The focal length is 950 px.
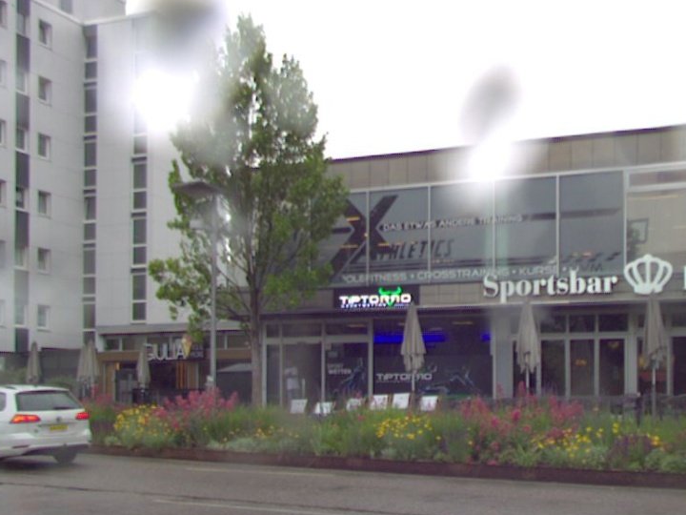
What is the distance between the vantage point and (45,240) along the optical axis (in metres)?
48.4

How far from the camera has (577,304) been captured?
24.9 metres

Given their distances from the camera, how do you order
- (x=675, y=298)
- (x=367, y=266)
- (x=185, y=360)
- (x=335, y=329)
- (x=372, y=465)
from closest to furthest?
(x=372, y=465)
(x=675, y=298)
(x=367, y=266)
(x=335, y=329)
(x=185, y=360)

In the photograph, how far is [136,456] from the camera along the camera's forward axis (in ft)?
60.4

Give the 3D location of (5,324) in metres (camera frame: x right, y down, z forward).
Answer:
(-15.88, 3.12, 45.54)

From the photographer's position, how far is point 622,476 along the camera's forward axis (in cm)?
1217

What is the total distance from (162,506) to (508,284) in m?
16.4

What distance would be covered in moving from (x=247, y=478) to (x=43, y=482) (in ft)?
11.0

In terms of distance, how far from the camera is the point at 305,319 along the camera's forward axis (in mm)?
29688

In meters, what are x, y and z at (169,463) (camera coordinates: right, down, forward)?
(-3.18, 3.66, 17.32)

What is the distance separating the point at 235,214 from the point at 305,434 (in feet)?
50.8

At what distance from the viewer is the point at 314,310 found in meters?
28.1

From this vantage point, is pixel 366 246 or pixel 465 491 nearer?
pixel 465 491

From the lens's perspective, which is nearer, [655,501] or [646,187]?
[655,501]

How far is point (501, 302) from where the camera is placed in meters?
26.0

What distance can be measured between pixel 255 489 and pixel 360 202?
55.6ft

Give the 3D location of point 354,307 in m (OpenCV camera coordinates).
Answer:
(0.35, 1.44, 27.87)

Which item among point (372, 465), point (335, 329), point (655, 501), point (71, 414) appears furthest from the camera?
point (335, 329)

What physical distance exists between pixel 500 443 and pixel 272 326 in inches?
671

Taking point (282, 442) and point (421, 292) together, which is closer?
point (282, 442)

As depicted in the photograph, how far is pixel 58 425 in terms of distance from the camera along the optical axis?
1609 cm

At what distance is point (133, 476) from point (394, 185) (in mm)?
15423

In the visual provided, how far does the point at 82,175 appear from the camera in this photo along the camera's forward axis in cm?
5148
